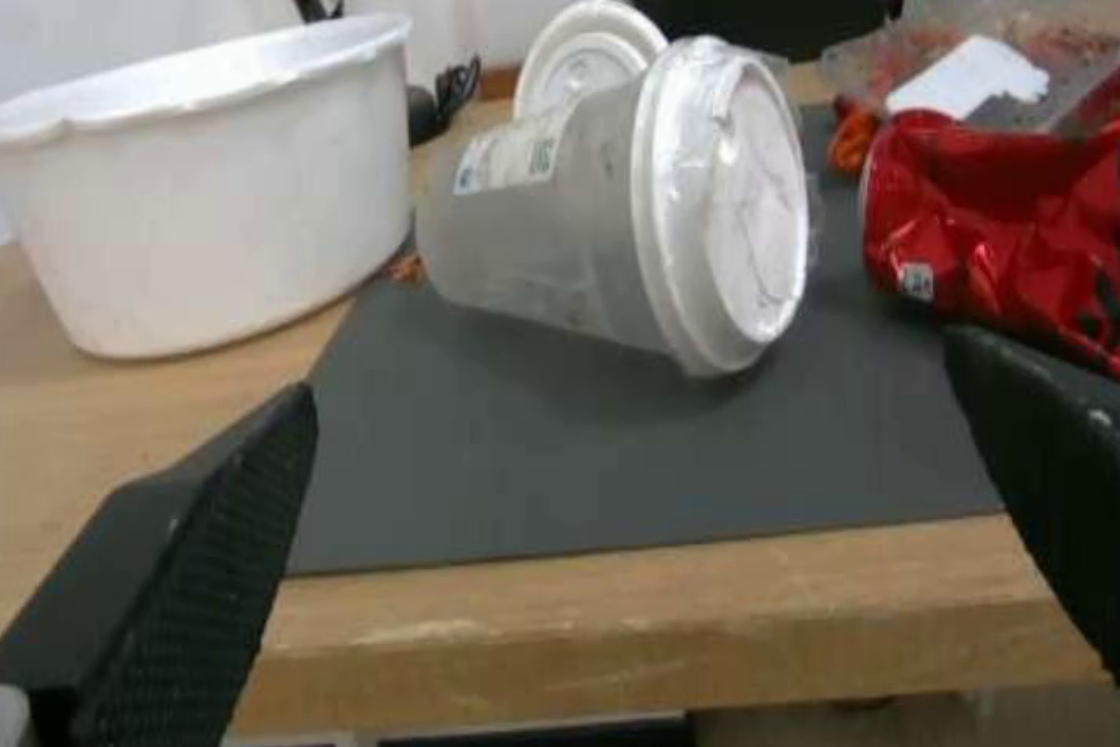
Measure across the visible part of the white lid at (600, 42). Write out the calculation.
Physical span: about 6.8 cm
Edge pixels: (521, 70), (654, 24)
Span in the image = sqrt((654 - 521)^2 + (70 - 24)^2) = 141 px
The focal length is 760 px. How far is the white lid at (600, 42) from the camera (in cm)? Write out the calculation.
Distance = focal length * physical span / span in the image = 760 * 6.8 / 141 = 36.7 cm
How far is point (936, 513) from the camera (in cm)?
19.4
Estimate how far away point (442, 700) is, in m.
0.190
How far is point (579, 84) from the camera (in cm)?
36.3
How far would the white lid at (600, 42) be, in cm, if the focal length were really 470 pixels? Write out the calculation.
Distance = focal length * physical span / span in the image = 470 * 6.8 / 141 = 22.7 cm
